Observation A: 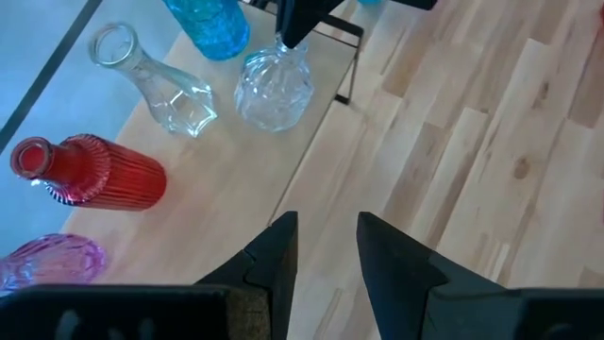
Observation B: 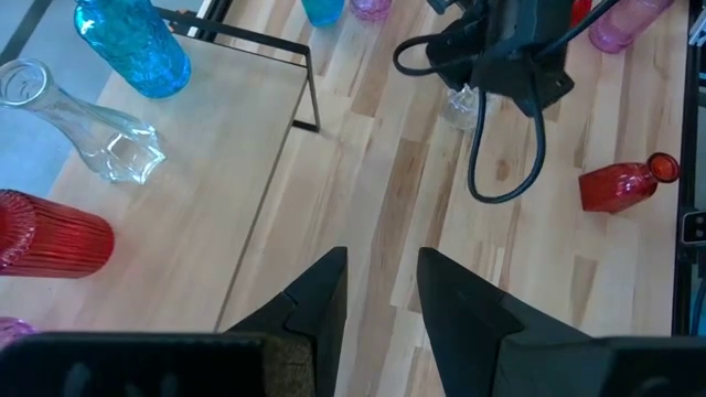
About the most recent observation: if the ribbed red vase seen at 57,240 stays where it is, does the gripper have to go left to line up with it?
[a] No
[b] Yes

[b] Yes

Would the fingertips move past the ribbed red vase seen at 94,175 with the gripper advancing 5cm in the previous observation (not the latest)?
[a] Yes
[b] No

[b] No

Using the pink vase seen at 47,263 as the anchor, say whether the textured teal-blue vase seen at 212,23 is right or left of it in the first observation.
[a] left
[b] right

[b] right

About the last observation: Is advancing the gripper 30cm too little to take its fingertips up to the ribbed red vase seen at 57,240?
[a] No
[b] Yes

[a] No

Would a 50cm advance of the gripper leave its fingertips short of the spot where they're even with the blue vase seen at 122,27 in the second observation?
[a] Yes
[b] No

[b] No

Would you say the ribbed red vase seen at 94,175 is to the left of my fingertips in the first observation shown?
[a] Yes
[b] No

[a] Yes

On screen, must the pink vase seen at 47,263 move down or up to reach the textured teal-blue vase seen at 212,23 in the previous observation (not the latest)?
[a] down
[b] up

[b] up

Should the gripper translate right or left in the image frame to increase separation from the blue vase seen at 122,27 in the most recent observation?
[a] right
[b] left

[a] right

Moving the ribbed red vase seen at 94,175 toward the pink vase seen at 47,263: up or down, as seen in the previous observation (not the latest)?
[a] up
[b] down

[b] down

